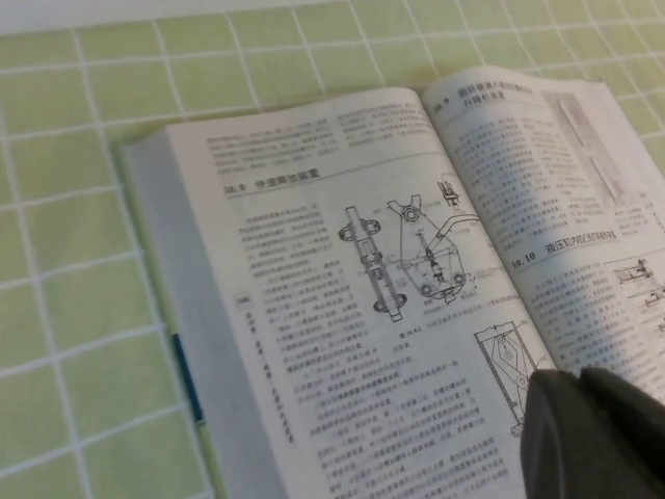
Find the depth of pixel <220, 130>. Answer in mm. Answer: 387 millimeters, roughly.
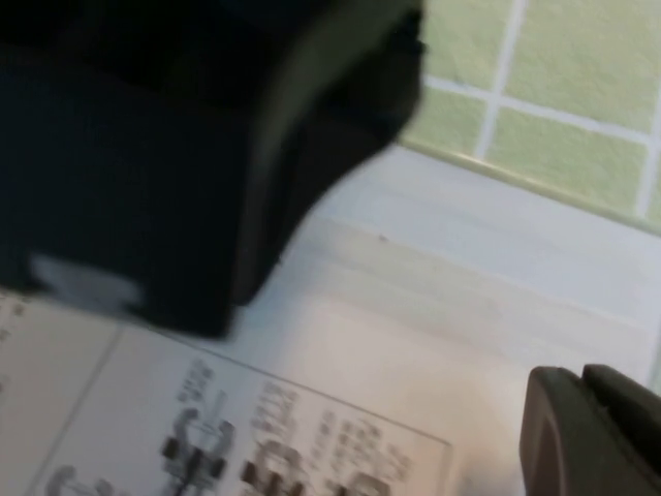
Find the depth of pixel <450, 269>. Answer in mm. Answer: 180 millimeters, roughly.
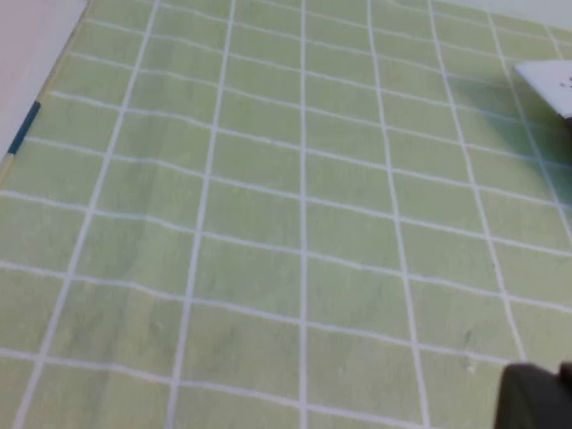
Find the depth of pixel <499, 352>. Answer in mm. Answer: 349 millimeters, roughly.
